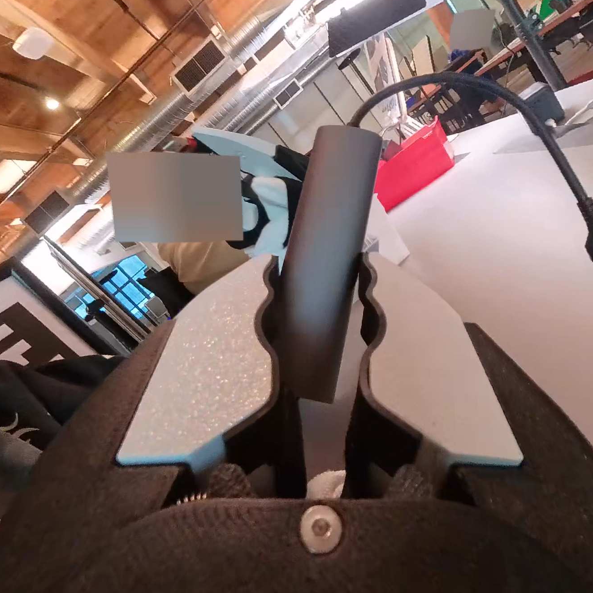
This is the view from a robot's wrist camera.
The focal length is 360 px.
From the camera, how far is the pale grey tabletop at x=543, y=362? About 0.215 m.
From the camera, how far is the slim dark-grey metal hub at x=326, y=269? About 0.124 m.
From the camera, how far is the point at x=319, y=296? About 0.123 m.
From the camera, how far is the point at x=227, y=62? About 4.243 m.
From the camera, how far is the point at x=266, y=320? About 0.100 m.
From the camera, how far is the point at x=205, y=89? About 4.428 m.
